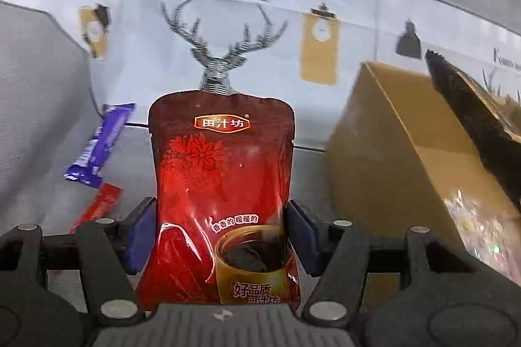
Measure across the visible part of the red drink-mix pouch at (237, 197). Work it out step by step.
True span ≈ 5.8 cm
Edges: (157, 200), (288, 196)
Apparent span = sqrt((288 - 157)^2 + (200 - 196)^2) = 131 px
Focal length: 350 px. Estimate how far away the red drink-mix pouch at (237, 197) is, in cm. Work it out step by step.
Distance = focal length * true span / apparent span = 350 * 5.8 / 131 = 15.5 cm
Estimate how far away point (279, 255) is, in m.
0.144
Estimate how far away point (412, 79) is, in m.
0.378
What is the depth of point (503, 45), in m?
0.569
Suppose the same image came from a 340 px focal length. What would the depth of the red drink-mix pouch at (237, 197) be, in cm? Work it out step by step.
Distance = focal length * true span / apparent span = 340 * 5.8 / 131 = 15.1 cm
